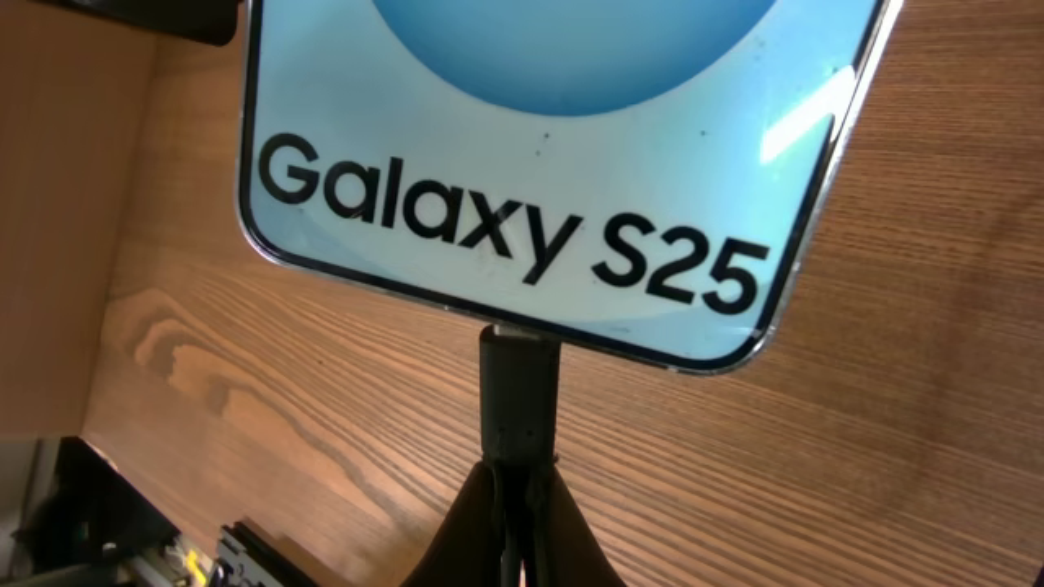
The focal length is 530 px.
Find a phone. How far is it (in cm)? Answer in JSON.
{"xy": [545, 163], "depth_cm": 6.1}
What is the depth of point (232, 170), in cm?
58.7
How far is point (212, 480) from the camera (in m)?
0.55
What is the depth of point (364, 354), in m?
0.45
